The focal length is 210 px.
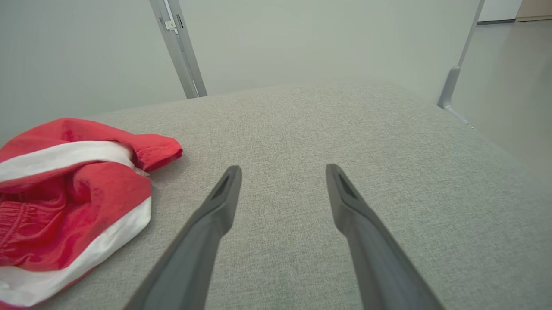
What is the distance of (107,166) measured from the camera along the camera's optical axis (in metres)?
0.183

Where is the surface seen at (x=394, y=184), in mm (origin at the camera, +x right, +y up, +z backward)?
(122, -31, -215)

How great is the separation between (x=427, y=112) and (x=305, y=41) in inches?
17.99

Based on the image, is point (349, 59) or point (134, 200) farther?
point (349, 59)

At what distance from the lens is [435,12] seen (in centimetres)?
66.2

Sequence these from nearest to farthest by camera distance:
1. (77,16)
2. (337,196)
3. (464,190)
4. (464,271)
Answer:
(337,196) → (464,271) → (464,190) → (77,16)

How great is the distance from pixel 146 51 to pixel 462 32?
41.39 inches

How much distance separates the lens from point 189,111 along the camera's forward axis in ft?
1.211

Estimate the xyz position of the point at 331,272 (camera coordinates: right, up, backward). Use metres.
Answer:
(0.043, -0.091, -0.159)

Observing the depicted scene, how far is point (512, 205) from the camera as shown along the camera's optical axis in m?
0.188

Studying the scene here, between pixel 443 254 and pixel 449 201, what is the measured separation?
2.30 inches

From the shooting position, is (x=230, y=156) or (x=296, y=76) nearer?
(x=230, y=156)

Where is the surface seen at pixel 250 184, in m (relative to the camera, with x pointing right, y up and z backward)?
(-0.026, -0.032, -0.225)

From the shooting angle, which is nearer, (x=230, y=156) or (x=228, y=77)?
(x=230, y=156)

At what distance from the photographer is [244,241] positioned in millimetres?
181

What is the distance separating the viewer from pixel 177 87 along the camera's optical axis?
67.3cm

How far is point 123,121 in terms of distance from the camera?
365 mm

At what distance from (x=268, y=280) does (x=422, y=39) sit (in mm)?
899

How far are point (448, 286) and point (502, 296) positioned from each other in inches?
1.48

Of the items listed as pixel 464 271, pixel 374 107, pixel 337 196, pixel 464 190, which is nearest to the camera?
pixel 337 196

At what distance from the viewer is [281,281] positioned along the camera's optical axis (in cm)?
15.8

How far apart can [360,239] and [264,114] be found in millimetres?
282

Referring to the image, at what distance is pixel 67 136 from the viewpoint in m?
0.212
